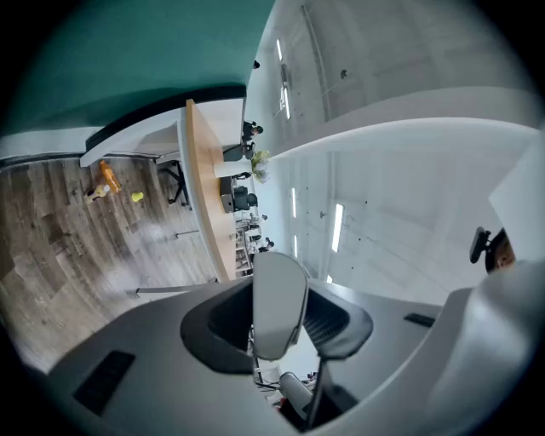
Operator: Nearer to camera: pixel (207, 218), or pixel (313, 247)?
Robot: pixel (207, 218)
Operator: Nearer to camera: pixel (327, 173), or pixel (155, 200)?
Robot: pixel (155, 200)
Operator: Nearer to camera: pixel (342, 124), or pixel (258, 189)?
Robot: pixel (342, 124)
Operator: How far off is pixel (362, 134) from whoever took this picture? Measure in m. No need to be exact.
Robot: about 1.3 m
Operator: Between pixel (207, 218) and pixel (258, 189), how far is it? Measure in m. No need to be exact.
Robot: about 5.0 m
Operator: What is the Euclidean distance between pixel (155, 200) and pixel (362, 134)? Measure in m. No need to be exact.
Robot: about 2.5 m
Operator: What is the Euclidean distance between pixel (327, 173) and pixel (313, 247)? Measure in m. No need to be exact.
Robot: about 3.1 m
